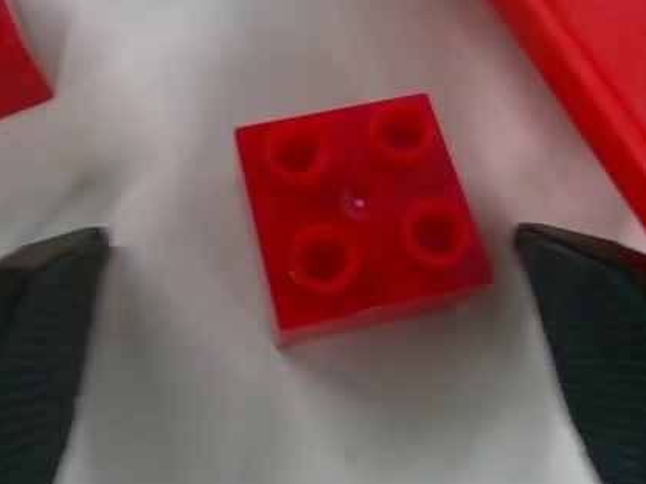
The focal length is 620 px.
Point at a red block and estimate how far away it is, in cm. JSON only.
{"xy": [368, 242], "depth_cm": 9.0}
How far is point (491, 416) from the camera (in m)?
0.099
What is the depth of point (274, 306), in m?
0.087
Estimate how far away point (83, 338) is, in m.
0.084
